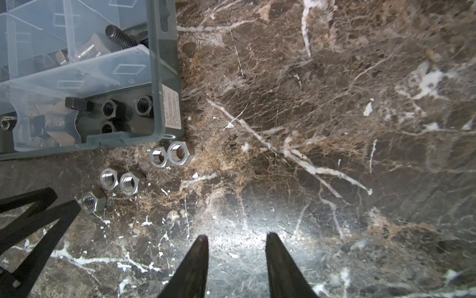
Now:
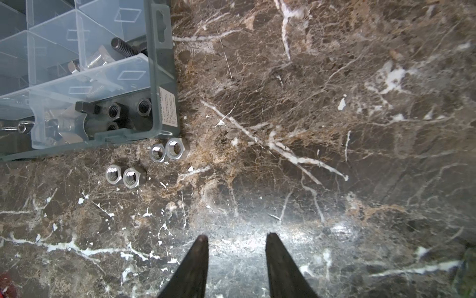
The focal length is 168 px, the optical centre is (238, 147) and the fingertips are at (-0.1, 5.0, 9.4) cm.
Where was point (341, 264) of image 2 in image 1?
[360, 284]
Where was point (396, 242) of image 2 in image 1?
[423, 264]
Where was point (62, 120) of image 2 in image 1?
[50, 117]
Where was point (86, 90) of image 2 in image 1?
[77, 84]
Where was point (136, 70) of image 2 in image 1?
[134, 64]
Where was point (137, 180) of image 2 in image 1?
[135, 186]
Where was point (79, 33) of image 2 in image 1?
[67, 18]
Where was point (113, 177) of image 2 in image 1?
[109, 182]
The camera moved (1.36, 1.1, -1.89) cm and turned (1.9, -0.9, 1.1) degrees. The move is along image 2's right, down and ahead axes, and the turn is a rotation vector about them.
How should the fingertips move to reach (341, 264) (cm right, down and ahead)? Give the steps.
In image 1: (360, 284)
Lens distortion: small
Corrected for the turn = (360, 284) rotated by (-1.9, 0.9, -1.1) degrees = (370, 293)
Shift in x = 370 - 341 = 29 px
Pixels from centre = 370 - 238 = 132 px
Depth = (focal length * move right - pixels from centre * move ahead) / shift = (168 * 1.36 - 132 * (-1.89)) / 29 = (228.48 - (-249.48)) / 29 = 477.96 / 29 = 16.5 cm
Right of the camera ~ 10.2 cm
Down from the camera ~ 10.8 cm
From the fingertips = (right, down, depth) - fingertips = (10.2, 10.8, 16.5) - (-0.1, 5.0, 9.4) = (10.3, 5.8, 7.1) cm
If I closed now, would that point be between the fingertips? no
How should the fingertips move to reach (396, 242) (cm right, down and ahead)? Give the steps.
In image 1: (423, 264)
Lens distortion: small
Corrected for the turn = (423, 264) rotated by (-1.9, 0.9, -1.1) degrees = (436, 271)
Shift in x = 436 - 396 = 40 px
Pixels from centre = 436 - 238 = 198 px
Depth = (focal length * move right - pixels from centre * move ahead) / shift = (168 * 1.36 - 198 * (-1.89)) / 40 = (228.48 - (-374.22)) / 40 = 602.7 / 40 = 15.1 cm
Right of the camera ~ 14.3 cm
Down from the camera ~ 8.0 cm
From the fingertips = (right, down, depth) - fingertips = (14.3, 8.0, 15.1) - (-0.1, 5.0, 9.4) = (14.4, 3.0, 5.7) cm
If I closed now, would that point be between the fingertips? no
